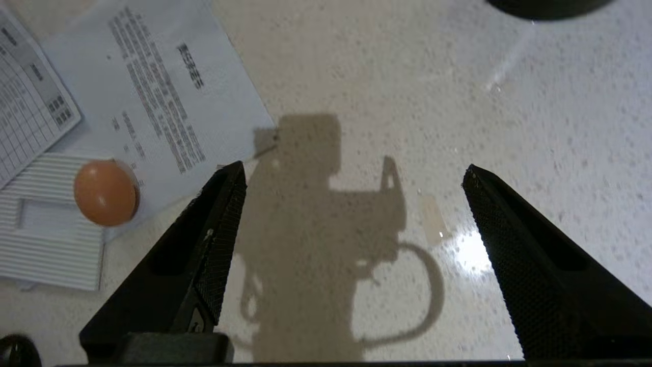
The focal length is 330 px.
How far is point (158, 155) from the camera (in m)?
0.299
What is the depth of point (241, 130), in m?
0.282
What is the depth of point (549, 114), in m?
0.239
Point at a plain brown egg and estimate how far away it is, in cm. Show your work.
Pixel: (105, 192)
Endpoints: (106, 159), (106, 227)
Size in the image = 227 - 159 = 68 px
Real size ~ 5.8 cm
Depth = focal length * real size / size in the image = 330 * 5.8 / 68 = 28.1 cm
